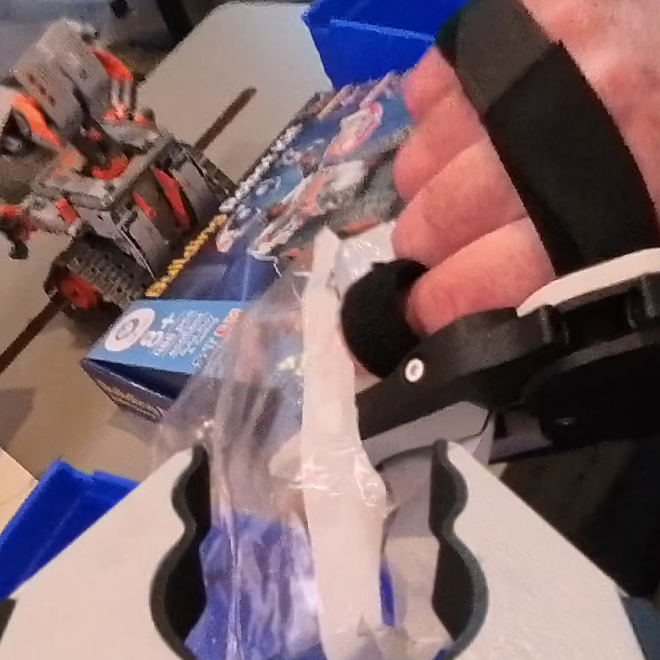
Q: Camera distance of the surface at (x=246, y=604)? Answer in cm.
A: Approximately 18.0 cm
Q: What depth would a depth sensor at the camera report for the surface at (x=52, y=472)? Answer in cm.
A: Approximately 38.6 cm
Q: Compute the depth of the surface at (x=9, y=91) in camera coordinates. Answer in cm.
A: Approximately 52.6 cm
Q: How far would I have to move to get from the surface at (x=246, y=604) to the surface at (x=51, y=329) in a straight line? Answer in cm.
A: Approximately 52.8 cm
